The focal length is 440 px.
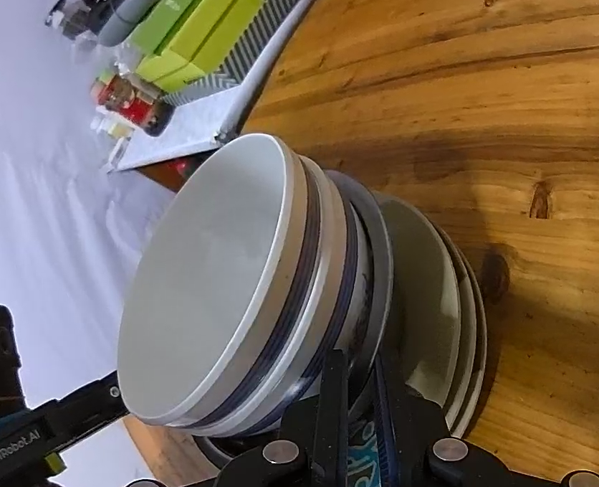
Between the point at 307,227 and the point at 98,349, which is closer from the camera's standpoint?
the point at 307,227

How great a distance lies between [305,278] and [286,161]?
0.121 feet

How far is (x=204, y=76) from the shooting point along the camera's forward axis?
569 mm

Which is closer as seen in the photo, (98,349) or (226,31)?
(226,31)

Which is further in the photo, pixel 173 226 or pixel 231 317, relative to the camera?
pixel 173 226

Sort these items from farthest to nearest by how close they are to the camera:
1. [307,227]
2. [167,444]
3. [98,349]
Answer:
1. [98,349]
2. [167,444]
3. [307,227]

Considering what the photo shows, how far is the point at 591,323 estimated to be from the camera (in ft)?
0.43

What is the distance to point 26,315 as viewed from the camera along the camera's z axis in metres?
1.04

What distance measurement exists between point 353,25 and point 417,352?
0.34 meters

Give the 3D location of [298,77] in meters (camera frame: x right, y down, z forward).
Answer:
(-0.004, -0.162, 0.410)

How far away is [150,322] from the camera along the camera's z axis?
7.17 inches

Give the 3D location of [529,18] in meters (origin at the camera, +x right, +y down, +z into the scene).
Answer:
(0.134, -0.138, 0.214)

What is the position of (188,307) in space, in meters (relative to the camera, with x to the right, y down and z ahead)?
(-0.048, 0.027, 0.184)

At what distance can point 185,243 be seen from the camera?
195 mm

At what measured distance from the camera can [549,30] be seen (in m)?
0.20

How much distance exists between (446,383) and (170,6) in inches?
23.33

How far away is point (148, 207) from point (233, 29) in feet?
2.44

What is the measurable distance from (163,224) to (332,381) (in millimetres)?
126

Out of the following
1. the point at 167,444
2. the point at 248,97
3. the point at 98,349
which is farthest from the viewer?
the point at 98,349

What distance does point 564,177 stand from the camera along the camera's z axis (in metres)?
0.16

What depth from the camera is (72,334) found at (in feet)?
3.68

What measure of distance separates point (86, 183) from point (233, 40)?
0.72 meters

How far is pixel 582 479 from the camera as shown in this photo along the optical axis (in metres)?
0.06
